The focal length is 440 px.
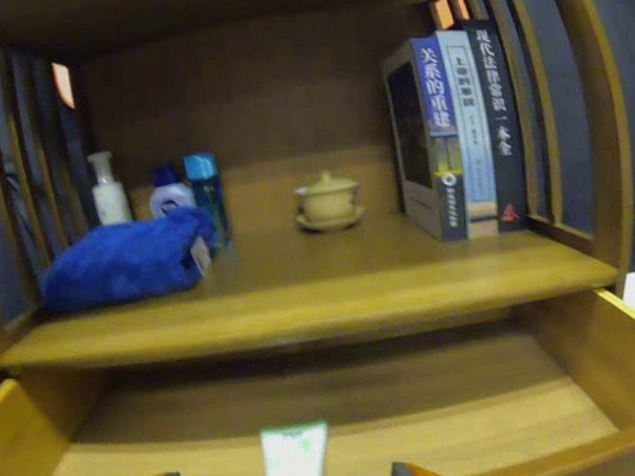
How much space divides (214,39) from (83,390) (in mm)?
653

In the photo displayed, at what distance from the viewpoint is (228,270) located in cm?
51.6

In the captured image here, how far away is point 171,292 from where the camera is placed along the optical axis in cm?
44.9

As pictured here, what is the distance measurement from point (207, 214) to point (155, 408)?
0.31 metres

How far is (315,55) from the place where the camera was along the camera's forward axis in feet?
2.25

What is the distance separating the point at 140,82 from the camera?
0.68m

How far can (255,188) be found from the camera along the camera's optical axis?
2.377 feet

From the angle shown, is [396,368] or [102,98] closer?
[396,368]

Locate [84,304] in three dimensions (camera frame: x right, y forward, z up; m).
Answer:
(-0.262, 0.439, -0.078)

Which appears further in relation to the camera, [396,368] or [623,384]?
[396,368]

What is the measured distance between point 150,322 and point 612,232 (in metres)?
0.43

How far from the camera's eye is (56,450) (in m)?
0.33

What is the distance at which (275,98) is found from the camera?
0.70m

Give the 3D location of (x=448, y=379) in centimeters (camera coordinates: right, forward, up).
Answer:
(13.8, 41.2, -16.1)

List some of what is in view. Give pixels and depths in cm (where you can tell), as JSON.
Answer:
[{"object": "counter", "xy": [351, 283], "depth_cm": 40.3}, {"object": "white tube", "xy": [295, 464]}, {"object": "pulled-out drawer", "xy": [339, 435], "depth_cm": 35.0}, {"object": "blue pouch", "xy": [126, 260], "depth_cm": 44.0}]

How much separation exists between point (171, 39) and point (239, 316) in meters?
0.60

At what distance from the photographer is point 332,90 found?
2.291ft

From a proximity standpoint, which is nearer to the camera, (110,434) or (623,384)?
(623,384)
